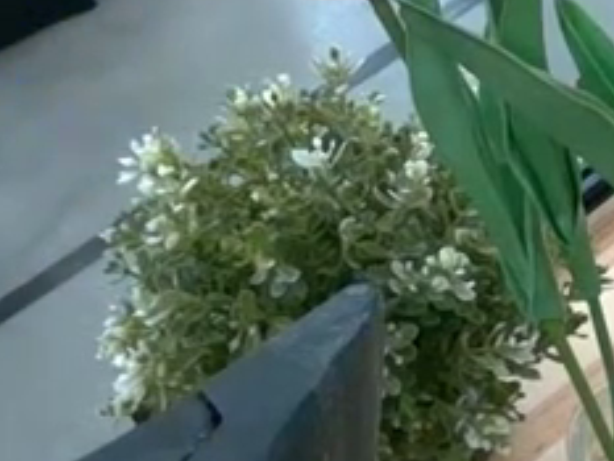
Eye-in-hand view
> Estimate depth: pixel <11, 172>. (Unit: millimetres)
2296 millimetres.
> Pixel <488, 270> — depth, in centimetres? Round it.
27 centimetres.
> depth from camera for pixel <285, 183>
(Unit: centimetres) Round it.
29 centimetres.
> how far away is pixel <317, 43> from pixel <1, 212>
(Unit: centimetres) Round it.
85 centimetres.
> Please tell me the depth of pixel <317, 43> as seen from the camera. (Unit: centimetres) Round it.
217 centimetres.
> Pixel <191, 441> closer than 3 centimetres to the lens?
No.
